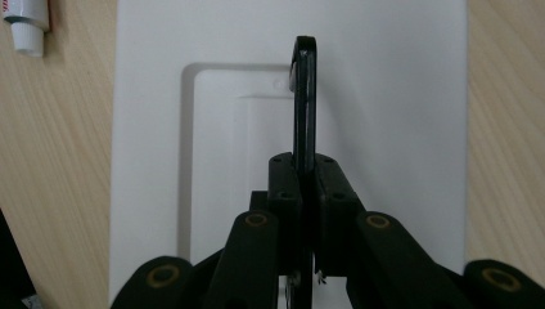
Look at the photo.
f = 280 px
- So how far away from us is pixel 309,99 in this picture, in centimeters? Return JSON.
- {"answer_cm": 9.1}
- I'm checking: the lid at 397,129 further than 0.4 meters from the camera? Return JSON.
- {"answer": false}
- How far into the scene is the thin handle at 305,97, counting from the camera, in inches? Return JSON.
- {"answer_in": 3.6}
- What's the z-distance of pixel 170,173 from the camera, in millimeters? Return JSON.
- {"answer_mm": 185}
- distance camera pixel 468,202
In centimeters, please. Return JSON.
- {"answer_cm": 17.9}
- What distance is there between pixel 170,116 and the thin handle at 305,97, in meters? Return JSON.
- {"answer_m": 0.122}
